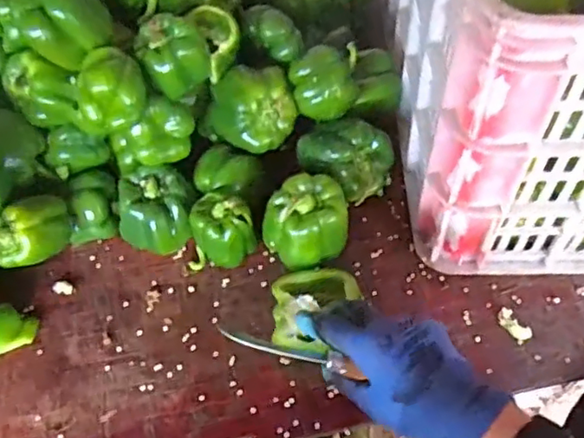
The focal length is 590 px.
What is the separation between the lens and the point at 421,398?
412 millimetres

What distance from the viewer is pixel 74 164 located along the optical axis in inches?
22.91

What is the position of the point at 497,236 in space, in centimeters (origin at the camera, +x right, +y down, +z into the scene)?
(18.7, 1.6, 53.6)

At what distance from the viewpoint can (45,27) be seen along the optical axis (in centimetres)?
50.8

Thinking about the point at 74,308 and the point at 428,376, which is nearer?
the point at 428,376

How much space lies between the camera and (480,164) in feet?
1.510

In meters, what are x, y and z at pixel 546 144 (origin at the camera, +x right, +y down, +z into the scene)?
(0.191, -0.056, 0.443)

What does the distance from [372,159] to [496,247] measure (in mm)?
149

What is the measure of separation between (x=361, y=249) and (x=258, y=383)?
0.171 metres

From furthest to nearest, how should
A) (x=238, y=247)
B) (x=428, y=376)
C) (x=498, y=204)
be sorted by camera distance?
(x=238, y=247), (x=498, y=204), (x=428, y=376)

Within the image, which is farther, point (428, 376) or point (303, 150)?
point (303, 150)

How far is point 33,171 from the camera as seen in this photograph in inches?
22.29

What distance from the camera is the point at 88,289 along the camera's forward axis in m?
0.588

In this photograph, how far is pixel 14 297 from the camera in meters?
0.586

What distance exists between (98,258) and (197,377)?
17.3cm

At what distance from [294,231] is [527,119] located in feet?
0.720

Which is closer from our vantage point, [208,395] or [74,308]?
[208,395]

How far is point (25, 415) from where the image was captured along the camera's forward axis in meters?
0.516

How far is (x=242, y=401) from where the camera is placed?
515mm

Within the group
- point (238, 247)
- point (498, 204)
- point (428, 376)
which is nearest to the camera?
point (428, 376)

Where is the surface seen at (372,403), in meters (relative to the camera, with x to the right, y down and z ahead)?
(0.059, 0.137, 0.435)

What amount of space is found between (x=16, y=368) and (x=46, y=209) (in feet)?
0.487

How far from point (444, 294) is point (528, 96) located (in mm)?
226
